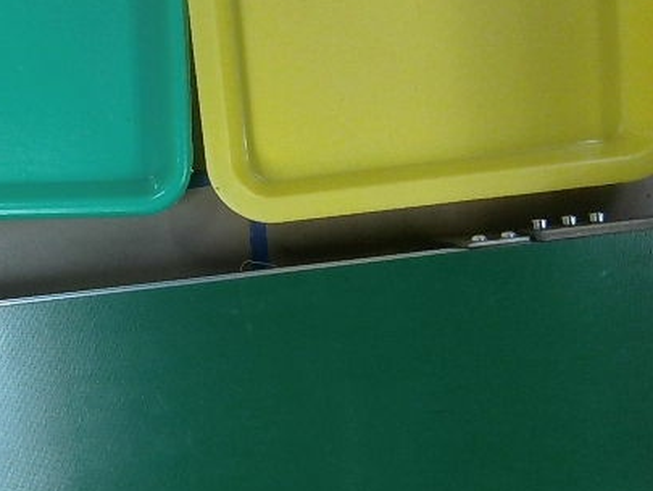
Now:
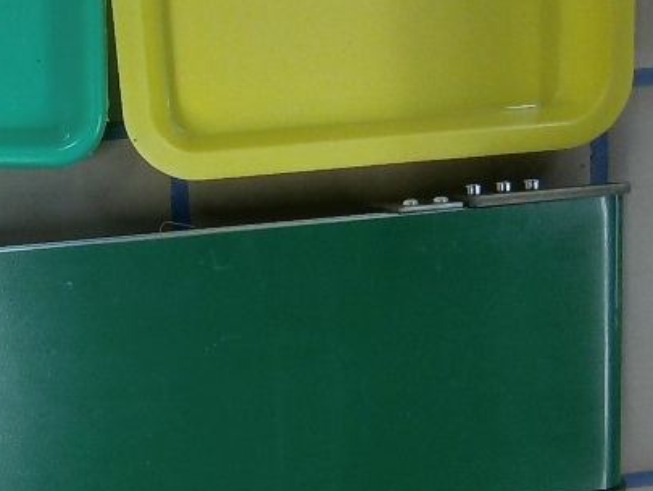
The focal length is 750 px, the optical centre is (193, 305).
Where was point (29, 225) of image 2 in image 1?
[121, 267]
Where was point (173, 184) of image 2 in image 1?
[252, 227]
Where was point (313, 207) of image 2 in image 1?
[385, 243]
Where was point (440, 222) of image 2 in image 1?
[507, 255]
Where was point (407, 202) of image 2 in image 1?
[475, 238]
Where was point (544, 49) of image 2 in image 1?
[604, 87]
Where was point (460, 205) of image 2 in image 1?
[526, 239]
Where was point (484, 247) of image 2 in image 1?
[552, 279]
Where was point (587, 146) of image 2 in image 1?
[652, 178]
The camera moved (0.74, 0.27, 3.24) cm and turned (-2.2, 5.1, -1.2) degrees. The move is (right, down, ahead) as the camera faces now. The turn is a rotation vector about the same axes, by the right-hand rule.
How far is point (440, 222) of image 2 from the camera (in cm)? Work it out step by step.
In image 1: (507, 255)
Lens distortion: small
Without the rotation = (507, 255) rotated by (2.2, -5.1, 1.2) degrees = (433, 234)
Shift in y = 234 - 222 = 12 px
Pixels from centre = 234 - 305 = -71 px
Depth = (focal length * move down - pixels from centre * move ahead) / shift = (750 * 0.27 - (-71) * 3.24) / 12 = (202.5 - (-230.04)) / 12 = 432.54 / 12 = 36.0 cm
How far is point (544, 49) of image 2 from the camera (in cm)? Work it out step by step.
In image 1: (604, 87)
Lens distortion: small
Without the rotation = (604, 87) rotated by (2.2, -5.1, 1.2) degrees = (530, 73)
Shift in y = 73 - 49 = 24 px
Pixels from centre = 73 - 305 = -232 px
Depth = (focal length * move down - pixels from centre * move ahead) / shift = (750 * 0.27 - (-232) * 3.24) / 24 = (202.5 - (-751.68)) / 24 = 954.18 / 24 = 39.8 cm
